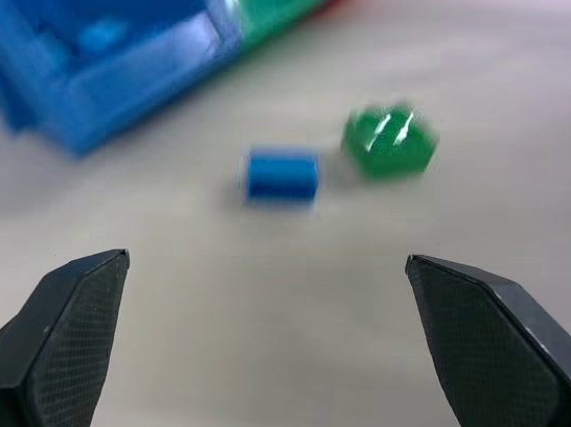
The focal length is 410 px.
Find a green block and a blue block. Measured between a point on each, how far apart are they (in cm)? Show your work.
Green block: pixel (391, 144), depth: about 19.0 cm
Blue block: pixel (282, 173), depth: about 17.6 cm
Difference in the image plane: about 5.4 cm
Depth difference = 19.0 - 17.6 = 1.4 cm
Total distance = sqrt(difference in the image plane^2 + depth difference^2) = sqrt(5.4^2 + 1.4^2) = 5.6 cm
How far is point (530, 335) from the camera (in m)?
0.063
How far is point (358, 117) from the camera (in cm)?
20.4
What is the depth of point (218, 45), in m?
0.222
